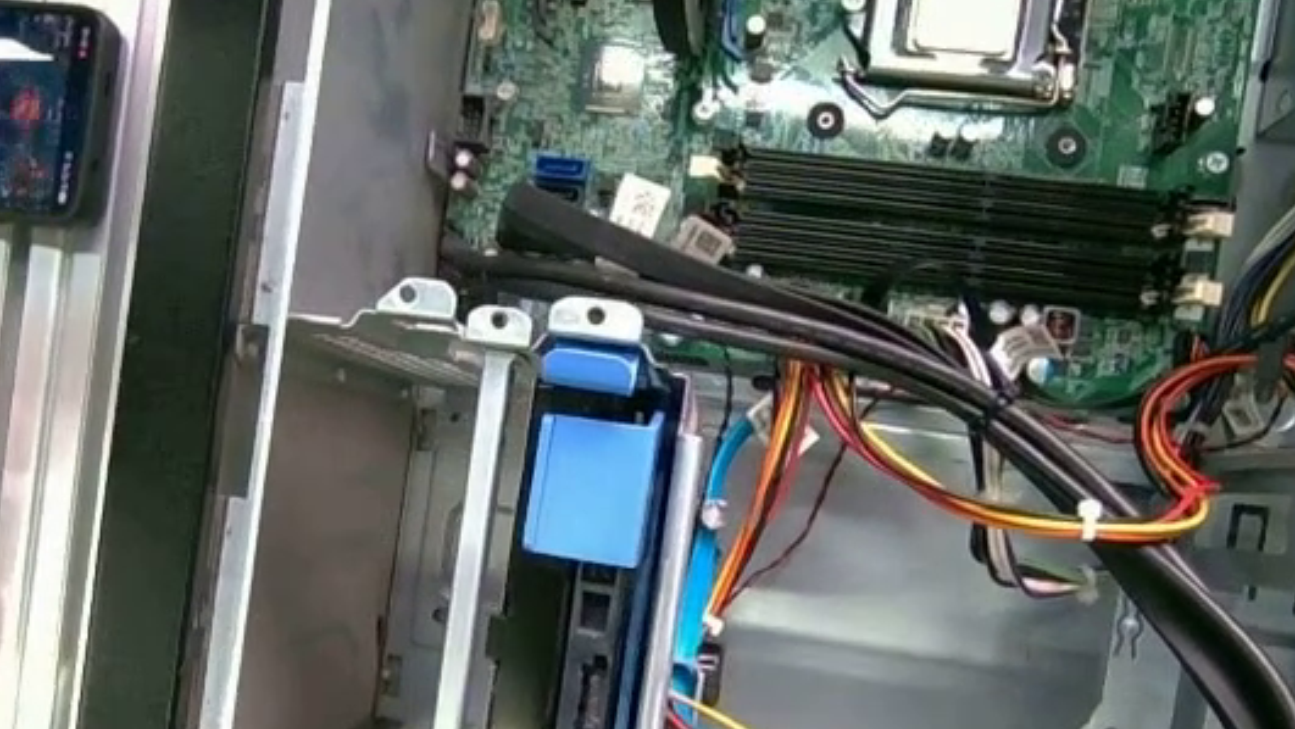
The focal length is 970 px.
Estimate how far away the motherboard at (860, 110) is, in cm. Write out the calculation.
Actual size ≈ 24.7 cm
Endpoints: (470, 54), (1235, 164)
Apparent size = √((1235 − 470)² + (164 − 54)²) = 773 px
Depth = focal length × actual size ÷ apparent size = 970 × 24.7 ÷ 773 = 31.0 cm
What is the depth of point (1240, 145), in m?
0.30
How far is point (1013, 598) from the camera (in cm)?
32.4
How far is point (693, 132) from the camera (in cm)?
31.8
